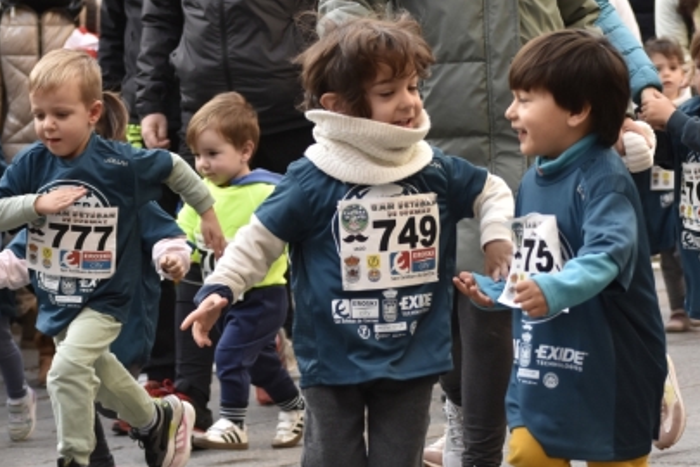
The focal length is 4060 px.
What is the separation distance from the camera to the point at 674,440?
13.9m

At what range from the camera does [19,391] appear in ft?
60.4

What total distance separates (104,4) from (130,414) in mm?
6124

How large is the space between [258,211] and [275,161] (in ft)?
23.9

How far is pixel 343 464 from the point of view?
10313 mm

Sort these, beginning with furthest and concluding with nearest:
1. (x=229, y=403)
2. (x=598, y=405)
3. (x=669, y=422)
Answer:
(x=229, y=403)
(x=669, y=422)
(x=598, y=405)

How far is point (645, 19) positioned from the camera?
81.2ft

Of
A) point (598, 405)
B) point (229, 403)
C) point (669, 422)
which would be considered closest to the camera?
point (598, 405)

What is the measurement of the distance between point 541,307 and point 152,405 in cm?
558

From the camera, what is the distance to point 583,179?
9.88 meters

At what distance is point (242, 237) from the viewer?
10.4m

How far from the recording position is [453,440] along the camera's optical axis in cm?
1332

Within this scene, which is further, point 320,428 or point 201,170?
point 201,170

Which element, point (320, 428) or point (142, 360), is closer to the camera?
point (320, 428)

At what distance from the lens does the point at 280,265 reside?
17.3 m

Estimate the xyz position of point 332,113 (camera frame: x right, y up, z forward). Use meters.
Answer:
(-0.04, 0.31, 10.47)

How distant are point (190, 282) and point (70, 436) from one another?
390 cm

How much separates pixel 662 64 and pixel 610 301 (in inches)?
390

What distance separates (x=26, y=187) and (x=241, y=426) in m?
2.87

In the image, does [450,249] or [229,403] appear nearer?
[450,249]

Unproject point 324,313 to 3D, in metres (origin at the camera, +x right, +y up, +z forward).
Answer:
(-0.07, -0.21, 10.47)

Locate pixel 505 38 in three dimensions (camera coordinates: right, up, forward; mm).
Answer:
(474, 593, 12375)

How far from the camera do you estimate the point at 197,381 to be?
57.4 ft
